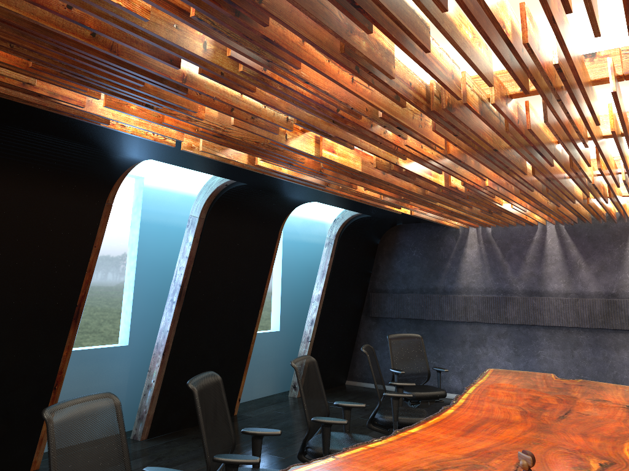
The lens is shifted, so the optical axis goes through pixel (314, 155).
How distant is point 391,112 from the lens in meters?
3.43

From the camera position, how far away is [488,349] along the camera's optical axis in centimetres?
919

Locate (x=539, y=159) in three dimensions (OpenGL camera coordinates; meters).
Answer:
(1.90, -0.04, -4.57)

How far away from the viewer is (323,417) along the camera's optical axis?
4.35m

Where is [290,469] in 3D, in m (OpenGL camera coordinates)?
(-0.14, -1.81, -3.09)

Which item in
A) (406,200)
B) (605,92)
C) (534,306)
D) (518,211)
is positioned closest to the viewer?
(605,92)

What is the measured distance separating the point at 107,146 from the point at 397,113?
109 inches

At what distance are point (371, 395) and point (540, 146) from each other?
679 cm

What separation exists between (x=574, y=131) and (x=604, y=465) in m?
2.20

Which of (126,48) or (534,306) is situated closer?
(126,48)

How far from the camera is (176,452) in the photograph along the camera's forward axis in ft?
19.7

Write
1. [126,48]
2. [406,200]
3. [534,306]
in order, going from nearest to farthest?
[126,48] → [406,200] → [534,306]

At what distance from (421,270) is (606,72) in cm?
742

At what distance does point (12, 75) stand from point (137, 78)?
2.33 feet

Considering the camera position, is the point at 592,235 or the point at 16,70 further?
the point at 592,235

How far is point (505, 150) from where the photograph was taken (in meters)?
4.48

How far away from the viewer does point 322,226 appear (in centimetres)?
1131

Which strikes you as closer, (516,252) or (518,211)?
(518,211)

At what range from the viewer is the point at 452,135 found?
13.1ft

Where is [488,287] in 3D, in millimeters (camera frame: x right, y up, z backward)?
(3041, -2328, -9406)

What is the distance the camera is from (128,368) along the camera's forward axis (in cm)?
696

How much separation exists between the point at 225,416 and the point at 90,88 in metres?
2.54

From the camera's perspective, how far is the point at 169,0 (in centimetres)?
219
